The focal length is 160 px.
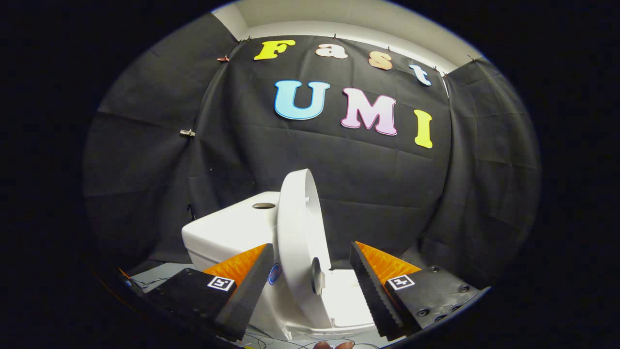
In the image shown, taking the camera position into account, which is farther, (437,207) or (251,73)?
(437,207)

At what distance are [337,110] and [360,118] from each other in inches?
5.31

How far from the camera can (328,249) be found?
2.847ft

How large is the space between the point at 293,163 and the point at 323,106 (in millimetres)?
395

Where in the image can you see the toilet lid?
(296,237)

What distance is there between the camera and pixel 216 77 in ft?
2.295

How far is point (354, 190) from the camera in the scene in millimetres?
804

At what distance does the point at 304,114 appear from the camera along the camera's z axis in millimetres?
762

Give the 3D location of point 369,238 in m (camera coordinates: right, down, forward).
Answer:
(0.334, 0.401, 0.868)

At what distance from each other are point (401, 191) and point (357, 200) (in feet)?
0.919

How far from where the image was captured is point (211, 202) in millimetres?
816

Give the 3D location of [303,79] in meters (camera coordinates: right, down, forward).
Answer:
(-0.066, -0.698, 0.767)

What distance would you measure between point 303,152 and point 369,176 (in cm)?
36.6

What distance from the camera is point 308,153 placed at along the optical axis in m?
0.772

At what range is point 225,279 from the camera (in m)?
0.067

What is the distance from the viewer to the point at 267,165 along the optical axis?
0.769m

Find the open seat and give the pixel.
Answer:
(346, 303)

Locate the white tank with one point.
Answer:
[232,230]

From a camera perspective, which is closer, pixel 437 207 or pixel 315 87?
pixel 315 87
